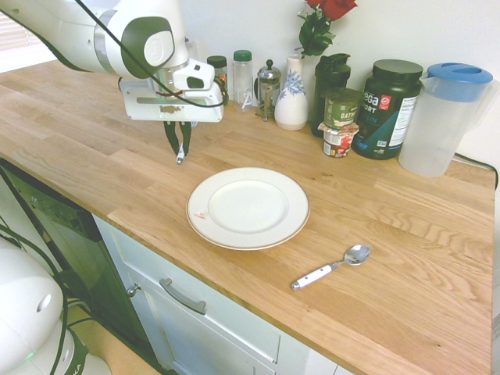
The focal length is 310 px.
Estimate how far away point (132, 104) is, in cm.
62.6
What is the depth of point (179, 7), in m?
0.51
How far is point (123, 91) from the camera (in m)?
0.62
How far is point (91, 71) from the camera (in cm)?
49.5
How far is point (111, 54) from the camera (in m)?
0.44
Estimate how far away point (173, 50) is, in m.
0.51
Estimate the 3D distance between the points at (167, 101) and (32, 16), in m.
0.25
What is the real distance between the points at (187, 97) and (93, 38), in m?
0.20
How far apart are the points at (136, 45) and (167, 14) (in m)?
0.10
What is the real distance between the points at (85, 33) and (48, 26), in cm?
4.7
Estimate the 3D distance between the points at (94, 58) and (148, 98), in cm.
16.0
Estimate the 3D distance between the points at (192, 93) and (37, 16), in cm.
25.3
